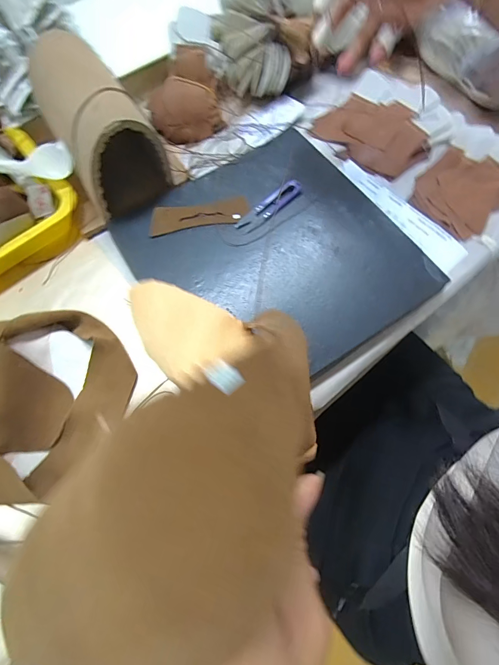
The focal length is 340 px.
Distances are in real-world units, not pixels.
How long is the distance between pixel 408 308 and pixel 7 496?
1.519ft

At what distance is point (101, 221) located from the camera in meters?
0.443

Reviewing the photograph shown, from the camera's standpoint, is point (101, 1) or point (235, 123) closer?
point (235, 123)

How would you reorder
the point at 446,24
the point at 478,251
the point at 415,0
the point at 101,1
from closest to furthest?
the point at 415,0, the point at 478,251, the point at 446,24, the point at 101,1

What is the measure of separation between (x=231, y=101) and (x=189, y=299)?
1.445 ft

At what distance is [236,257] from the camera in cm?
41.5

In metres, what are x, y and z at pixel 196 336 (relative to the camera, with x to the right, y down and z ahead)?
(-0.032, 0.002, 0.202)

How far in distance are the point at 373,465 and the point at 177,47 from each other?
2.032 feet

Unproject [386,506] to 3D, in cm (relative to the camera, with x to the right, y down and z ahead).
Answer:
(15.2, 19.3, 37.5)

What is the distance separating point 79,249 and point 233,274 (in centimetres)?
21.4

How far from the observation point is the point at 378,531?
14.41 inches

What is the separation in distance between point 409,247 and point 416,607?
0.375 meters

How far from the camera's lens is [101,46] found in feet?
2.866

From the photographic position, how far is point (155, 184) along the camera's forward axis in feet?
1.502

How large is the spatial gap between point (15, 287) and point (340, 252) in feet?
1.349

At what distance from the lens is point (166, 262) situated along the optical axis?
0.413 metres

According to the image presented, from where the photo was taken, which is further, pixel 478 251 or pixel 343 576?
pixel 478 251

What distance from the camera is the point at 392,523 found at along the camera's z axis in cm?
35.6

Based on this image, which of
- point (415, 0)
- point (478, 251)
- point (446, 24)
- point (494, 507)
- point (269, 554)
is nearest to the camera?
point (269, 554)

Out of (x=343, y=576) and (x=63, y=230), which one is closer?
(x=343, y=576)

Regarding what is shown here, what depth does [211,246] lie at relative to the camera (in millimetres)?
420

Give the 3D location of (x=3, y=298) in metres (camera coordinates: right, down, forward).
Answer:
(-0.310, -0.043, 0.425)

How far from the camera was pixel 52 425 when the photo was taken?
36.7 cm
